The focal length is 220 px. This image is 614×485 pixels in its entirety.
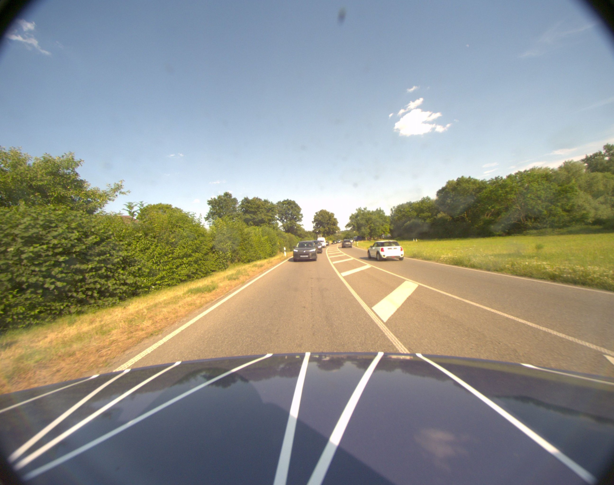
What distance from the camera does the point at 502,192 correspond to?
1739 inches

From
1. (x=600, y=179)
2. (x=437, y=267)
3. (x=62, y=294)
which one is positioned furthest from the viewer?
(x=600, y=179)

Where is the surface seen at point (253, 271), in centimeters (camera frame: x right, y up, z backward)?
(-311, -151, -1221)

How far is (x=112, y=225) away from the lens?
7320 mm

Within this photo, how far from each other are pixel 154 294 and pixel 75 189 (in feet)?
15.5

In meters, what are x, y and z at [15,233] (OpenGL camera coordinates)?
(-5.98, 0.23, -4.40)

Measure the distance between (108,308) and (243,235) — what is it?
10574mm

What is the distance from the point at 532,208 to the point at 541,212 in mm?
4150

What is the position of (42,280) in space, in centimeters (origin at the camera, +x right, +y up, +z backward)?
(-570, -75, -462)

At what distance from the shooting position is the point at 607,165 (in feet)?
239

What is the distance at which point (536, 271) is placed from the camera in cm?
817

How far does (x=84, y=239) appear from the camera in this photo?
19.2ft

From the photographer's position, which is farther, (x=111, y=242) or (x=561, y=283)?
(x=561, y=283)

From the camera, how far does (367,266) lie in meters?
13.2

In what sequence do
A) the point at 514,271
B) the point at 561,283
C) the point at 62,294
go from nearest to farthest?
the point at 62,294
the point at 561,283
the point at 514,271

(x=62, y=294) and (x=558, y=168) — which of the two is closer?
(x=62, y=294)

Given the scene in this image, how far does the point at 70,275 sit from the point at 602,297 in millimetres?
13268

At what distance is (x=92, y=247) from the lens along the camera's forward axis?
5164mm

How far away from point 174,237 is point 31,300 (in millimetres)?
4448

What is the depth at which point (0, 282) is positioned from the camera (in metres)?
4.15

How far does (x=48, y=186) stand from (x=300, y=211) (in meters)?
68.5

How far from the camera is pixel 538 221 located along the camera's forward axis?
1693 inches

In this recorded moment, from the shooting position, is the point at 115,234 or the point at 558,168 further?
the point at 558,168
